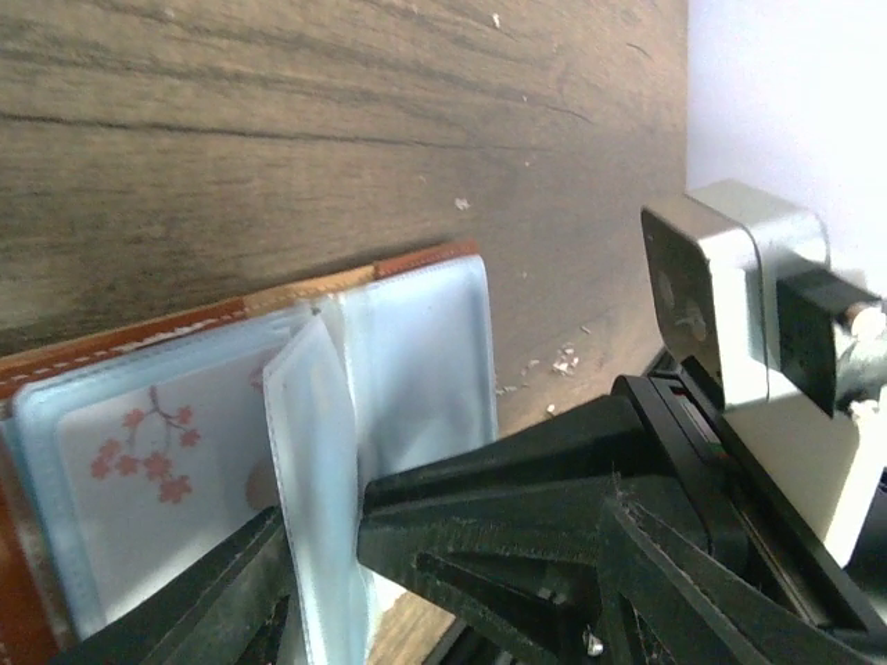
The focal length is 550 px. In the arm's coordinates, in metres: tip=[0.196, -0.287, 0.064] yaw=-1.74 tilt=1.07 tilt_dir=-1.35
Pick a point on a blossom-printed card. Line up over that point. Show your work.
Blossom-printed card: pixel (161, 456)
Going straight down, the gripper lands at: (325, 501)
Gap right in the image ≈ -0.026 m
Gap up in the image ≈ 0.014 m
Image right, in the arm's axes = (cos(yaw), sin(yaw)) = (cos(-1.74), sin(-1.74)) = (-0.168, -0.986)
Image up, in the arm's axes = (-sin(yaw), cos(yaw)) = (0.986, -0.168)
Move = gap right × image right + gap up × image up = -0.026 × (-0.168, -0.986) + 0.014 × (0.986, -0.168) = (0.018, 0.023) m
New position = tip + move = (0.196, -0.287) + (0.018, 0.023) = (0.214, -0.264) m
Length of the move = √(0.018² + 0.023²) = 0.029 m
Lined up before moving (within 0.02 m)? 0.029 ≥ 0.02, so no
